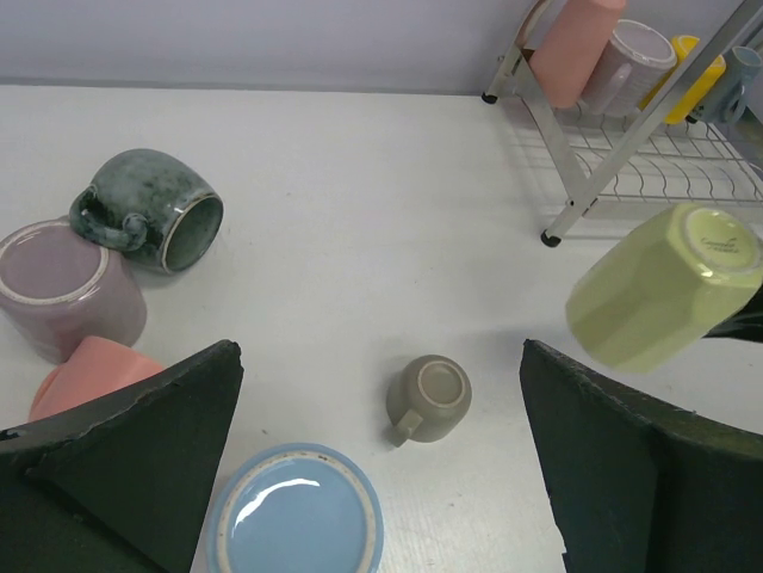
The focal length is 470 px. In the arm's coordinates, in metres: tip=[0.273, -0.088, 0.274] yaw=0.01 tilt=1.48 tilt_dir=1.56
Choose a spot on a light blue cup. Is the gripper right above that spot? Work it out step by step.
Light blue cup: at (298, 510)
Spot straight below the gripper: (321, 472)
Error right in the image ≈ -0.012 m
Error up in the image ≈ -0.023 m
Image right, in the arm's axes = (cos(yaw), sin(yaw)) = (cos(0.01), sin(0.01)) = (1.000, 0.010)
Image up, in the arm's axes = (-sin(yaw), cos(yaw)) = (-0.010, 1.000)
Move = error right × image right + error up × image up = -0.012 × (1.000, 0.010) + (-0.023) × (-0.010, 1.000) = (-0.012, -0.023) m
Target = tip + move = (0.273, -0.088) + (-0.012, -0.023) = (0.261, -0.111) m
Length of the move = √((-0.012)² + (-0.023)²) = 0.026 m
Lined up (within 0.02 m)? 0.026 ≥ 0.02, so no
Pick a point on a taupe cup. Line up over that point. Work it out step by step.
Taupe cup: at (430, 396)
Spot straight below the gripper: (321, 472)
Error right in the image ≈ 0.084 m
Error up in the image ≈ 0.068 m
Image right, in the arm's axes = (cos(yaw), sin(yaw)) = (cos(0.01), sin(0.01)) = (1.000, 0.010)
Image up, in the arm's axes = (-sin(yaw), cos(yaw)) = (-0.010, 1.000)
Move = error right × image right + error up × image up = 0.084 × (1.000, 0.010) + 0.068 × (-0.010, 1.000) = (0.083, 0.069) m
Target = tip + move = (0.273, -0.088) + (0.083, 0.069) = (0.356, -0.019) m
Length of the move = √(0.083² + 0.069²) = 0.108 m
Lined up already (within 0.02 m)? 0.108 ≥ 0.02, so no
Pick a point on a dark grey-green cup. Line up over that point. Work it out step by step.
Dark grey-green cup: at (147, 208)
Spot straight below the gripper: (321, 472)
Error right in the image ≈ -0.150 m
Error up in the image ≈ 0.182 m
Image right, in the arm's axes = (cos(yaw), sin(yaw)) = (cos(0.01), sin(0.01)) = (1.000, 0.010)
Image up, in the arm's axes = (-sin(yaw), cos(yaw)) = (-0.010, 1.000)
Move = error right × image right + error up × image up = -0.150 × (1.000, 0.010) + 0.182 × (-0.010, 1.000) = (-0.152, 0.180) m
Target = tip + move = (0.273, -0.088) + (-0.152, 0.180) = (0.121, 0.092) m
Length of the move = √((-0.152)² + 0.180²) = 0.236 m
Lined up already (within 0.02 m)? 0.236 ≥ 0.02, so no
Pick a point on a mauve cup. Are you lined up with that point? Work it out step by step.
Mauve cup: at (69, 289)
Spot straight below the gripper: (321, 472)
Error right in the image ≈ -0.180 m
Error up in the image ≈ 0.106 m
Image right, in the arm's axes = (cos(yaw), sin(yaw)) = (cos(0.01), sin(0.01)) = (1.000, 0.010)
Image up, in the arm's axes = (-sin(yaw), cos(yaw)) = (-0.010, 1.000)
Move = error right × image right + error up × image up = -0.180 × (1.000, 0.010) + 0.106 × (-0.010, 1.000) = (-0.181, 0.104) m
Target = tip + move = (0.273, -0.088) + (-0.181, 0.104) = (0.092, 0.016) m
Length of the move = √((-0.181)² + 0.104²) = 0.209 m
Lined up (within 0.02 m)? 0.209 ≥ 0.02, so no
